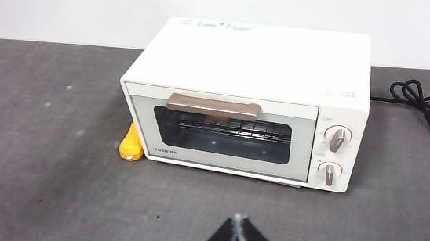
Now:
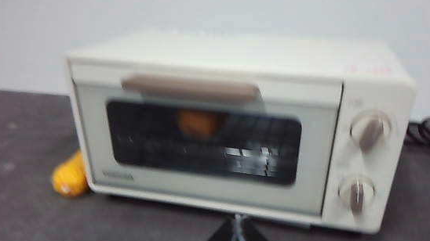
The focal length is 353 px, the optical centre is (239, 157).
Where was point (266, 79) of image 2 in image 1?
[265, 100]
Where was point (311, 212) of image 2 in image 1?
[300, 179]
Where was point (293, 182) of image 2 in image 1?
[287, 162]
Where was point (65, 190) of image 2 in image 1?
[129, 157]
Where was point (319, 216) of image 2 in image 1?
[305, 181]
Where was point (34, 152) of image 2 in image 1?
[95, 118]
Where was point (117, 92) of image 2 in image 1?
[162, 104]
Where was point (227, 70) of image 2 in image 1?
[238, 96]
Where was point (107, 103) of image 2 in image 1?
[154, 108]
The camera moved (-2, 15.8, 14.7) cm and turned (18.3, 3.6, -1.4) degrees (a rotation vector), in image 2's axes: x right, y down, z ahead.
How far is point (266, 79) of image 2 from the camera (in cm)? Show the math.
In image 1: (265, 100)
Lens distortion: small
Corrected for the turn = (265, 100) rotated by (-18.3, -3.6, 1.4) degrees = (243, 214)
Shift in y = 214 - 79 = 135 px
Pixels from centre = 214 - 157 = 57 px
Depth = (focal length * move down - pixels from centre * move ahead) / shift = (353 * 15.8 - 57 * 14.7) / 135 = (5577.4 - 837.9) / 135 = 4739.5 / 135 = 35.1 cm
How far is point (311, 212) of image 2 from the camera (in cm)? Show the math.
In image 1: (300, 179)
Lens distortion: small
Corrected for the turn = (300, 179) rotated by (-18.3, -3.6, 1.4) degrees = (279, 299)
Shift in y = 299 - 212 = 87 px
Pixels from centre = 299 - 157 = 142 px
Depth = (focal length * move down - pixels from centre * move ahead) / shift = (353 * 15.8 - 142 * 14.7) / 87 = (5577.4 - 2087.4) / 87 = 3490 / 87 = 40.1 cm
